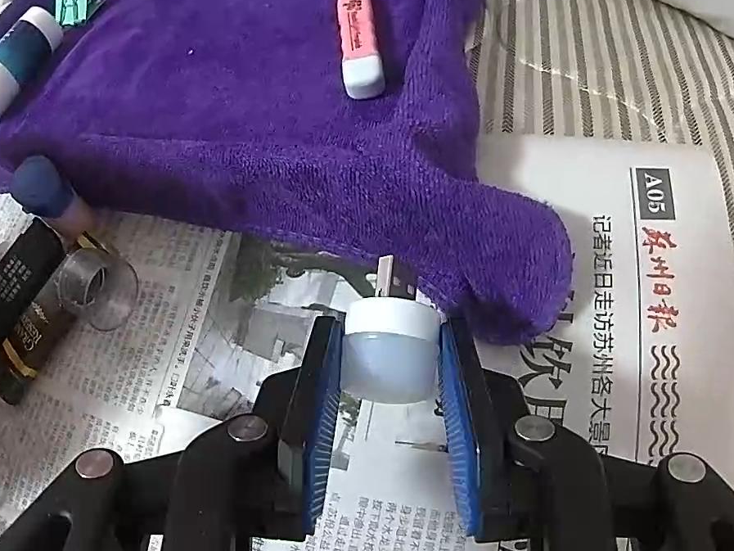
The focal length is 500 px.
If a strip of tape covers one side edge of the picture far enough to hide the white-and-blue tube but not the small white bottle near [389, 352], which edge is it on: right or left?
Answer:
Left
Which object has less sideways clearance from the picture's right border, the small white bottle near [389, 352] or the green binder clip?
Answer:
The small white bottle
Which side edge of the image, left or right, would the white-and-blue tube reach first if pushed sideways along the shortest route out?
Answer:
Left
If the image were rotated by two quarter turns, would the purple towel near [234, 106] sit on the right or left?
Answer:
Right
